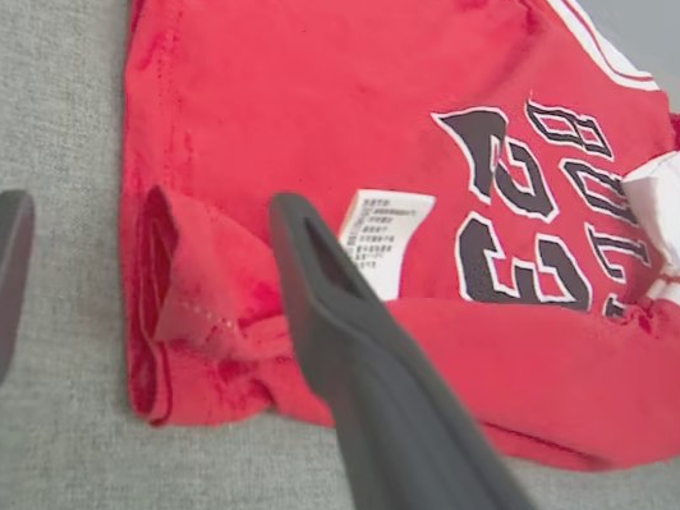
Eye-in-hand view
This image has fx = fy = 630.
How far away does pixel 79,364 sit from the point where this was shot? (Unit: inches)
5.5 inches
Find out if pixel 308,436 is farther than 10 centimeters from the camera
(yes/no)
Yes
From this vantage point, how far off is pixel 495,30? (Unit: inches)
13.4 inches
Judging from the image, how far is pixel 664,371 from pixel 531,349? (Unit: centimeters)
9.8 centimeters
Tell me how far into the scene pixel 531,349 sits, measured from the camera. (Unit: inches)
9.3 inches
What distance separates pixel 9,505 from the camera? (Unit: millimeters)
124 millimeters
